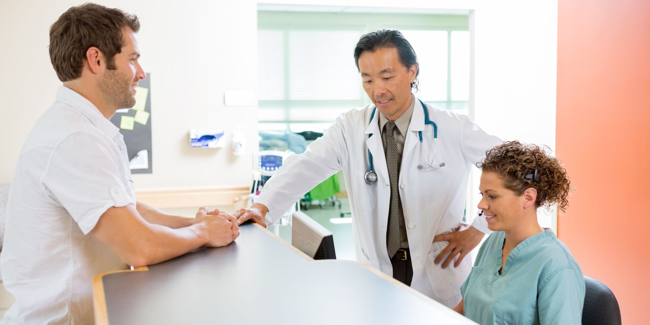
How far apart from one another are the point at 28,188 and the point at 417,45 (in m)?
6.10

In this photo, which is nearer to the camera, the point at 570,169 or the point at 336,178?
the point at 570,169

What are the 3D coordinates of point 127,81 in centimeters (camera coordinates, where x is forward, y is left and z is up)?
(136, 54, 22)

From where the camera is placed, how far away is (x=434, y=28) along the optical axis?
22.1 ft

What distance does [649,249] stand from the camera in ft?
7.79

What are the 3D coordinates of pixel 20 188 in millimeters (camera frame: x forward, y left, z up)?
(1155, 706, -60)

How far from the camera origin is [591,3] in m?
2.76

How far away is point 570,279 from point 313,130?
17.2 feet

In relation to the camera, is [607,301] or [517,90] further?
[517,90]

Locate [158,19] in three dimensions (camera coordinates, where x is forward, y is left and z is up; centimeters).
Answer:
(364, 122, 105)

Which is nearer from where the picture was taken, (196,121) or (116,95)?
(116,95)

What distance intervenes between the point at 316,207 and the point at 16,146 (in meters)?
3.65

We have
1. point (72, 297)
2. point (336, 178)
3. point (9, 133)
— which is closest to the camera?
point (72, 297)

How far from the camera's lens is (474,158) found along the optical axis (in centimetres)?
188

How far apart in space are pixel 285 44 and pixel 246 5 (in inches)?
96.5

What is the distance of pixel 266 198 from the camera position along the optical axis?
6.17 feet

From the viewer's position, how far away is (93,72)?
131 cm

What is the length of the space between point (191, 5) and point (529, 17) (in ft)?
8.57

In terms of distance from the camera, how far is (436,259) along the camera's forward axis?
188cm

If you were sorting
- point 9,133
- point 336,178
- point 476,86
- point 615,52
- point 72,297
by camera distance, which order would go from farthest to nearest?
point 336,178
point 476,86
point 9,133
point 615,52
point 72,297

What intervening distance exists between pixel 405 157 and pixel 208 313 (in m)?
1.16

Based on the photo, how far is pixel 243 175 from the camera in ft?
12.7

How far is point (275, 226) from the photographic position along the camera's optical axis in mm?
4066
